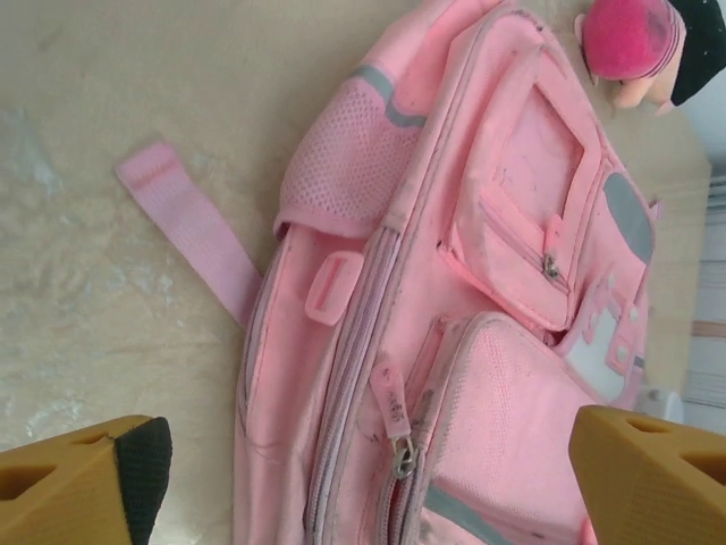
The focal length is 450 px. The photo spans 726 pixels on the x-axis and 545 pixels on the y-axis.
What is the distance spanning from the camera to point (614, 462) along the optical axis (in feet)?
0.258

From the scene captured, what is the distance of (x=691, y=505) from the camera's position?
0.061 meters

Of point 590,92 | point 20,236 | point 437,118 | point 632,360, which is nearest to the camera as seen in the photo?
point 20,236

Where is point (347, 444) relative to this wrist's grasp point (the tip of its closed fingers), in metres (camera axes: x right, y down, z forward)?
(-0.007, 0.035, 0.085)

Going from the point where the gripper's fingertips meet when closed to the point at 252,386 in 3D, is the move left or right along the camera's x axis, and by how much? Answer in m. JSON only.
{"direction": "left", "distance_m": 0.049}

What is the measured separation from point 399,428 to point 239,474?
7.9 centimetres

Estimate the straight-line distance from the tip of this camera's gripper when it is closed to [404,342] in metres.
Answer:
0.106

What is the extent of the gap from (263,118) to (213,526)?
20.8 centimetres

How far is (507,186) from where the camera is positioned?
0.796 ft

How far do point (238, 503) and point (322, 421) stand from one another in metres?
0.063

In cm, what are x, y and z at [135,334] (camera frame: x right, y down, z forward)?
(-9.9, 2.7, 19.6)

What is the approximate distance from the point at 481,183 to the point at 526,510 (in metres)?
0.176

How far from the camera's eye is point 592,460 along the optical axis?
8.6 centimetres

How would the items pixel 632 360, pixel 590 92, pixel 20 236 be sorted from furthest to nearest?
pixel 590 92 > pixel 632 360 > pixel 20 236

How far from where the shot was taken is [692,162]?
2.182 ft

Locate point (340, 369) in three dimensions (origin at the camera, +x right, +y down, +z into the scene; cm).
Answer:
(-0.8, 4.0, 18.3)

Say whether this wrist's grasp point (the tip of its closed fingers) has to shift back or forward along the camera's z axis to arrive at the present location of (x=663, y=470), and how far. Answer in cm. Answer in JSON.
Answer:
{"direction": "back", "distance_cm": 2.7}

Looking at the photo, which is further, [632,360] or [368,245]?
[632,360]

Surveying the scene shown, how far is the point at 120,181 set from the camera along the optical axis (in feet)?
0.635

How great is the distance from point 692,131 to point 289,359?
0.752 m

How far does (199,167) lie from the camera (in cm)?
21.5

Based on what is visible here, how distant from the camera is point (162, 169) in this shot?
203 millimetres

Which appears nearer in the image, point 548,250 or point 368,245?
point 368,245

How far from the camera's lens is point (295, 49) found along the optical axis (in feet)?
0.815

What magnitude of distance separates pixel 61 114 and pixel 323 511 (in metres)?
0.192

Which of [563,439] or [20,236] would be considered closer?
[20,236]

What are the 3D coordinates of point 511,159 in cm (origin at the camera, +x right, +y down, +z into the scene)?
(8.5, -6.3, 24.8)
